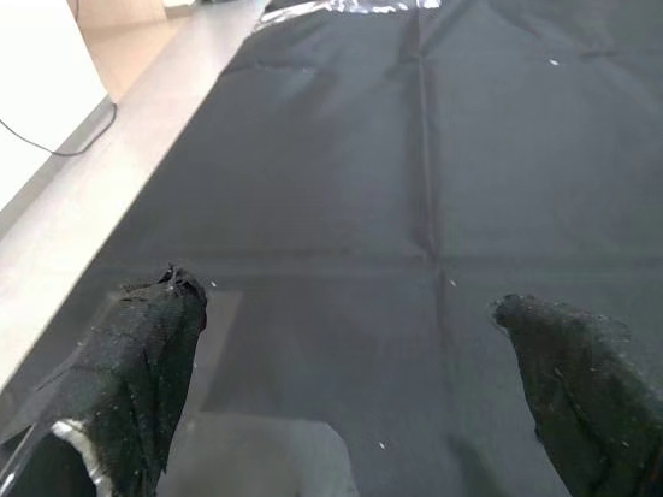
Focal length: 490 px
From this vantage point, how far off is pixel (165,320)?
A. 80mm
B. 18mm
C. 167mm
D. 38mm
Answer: A
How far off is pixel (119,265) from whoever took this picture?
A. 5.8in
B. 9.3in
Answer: B
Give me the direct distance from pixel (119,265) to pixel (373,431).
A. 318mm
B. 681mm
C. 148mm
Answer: C
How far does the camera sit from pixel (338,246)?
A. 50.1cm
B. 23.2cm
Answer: B
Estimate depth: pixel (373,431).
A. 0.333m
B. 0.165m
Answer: B
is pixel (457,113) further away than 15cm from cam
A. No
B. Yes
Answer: B
